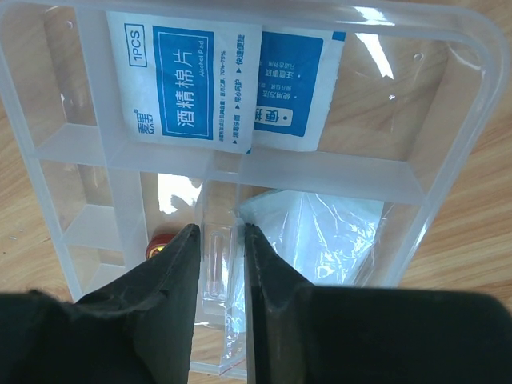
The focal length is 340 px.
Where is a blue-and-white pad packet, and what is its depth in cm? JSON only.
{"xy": [186, 60], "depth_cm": 11.3}
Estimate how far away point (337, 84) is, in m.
0.124
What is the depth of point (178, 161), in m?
0.140
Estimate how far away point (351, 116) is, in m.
0.130
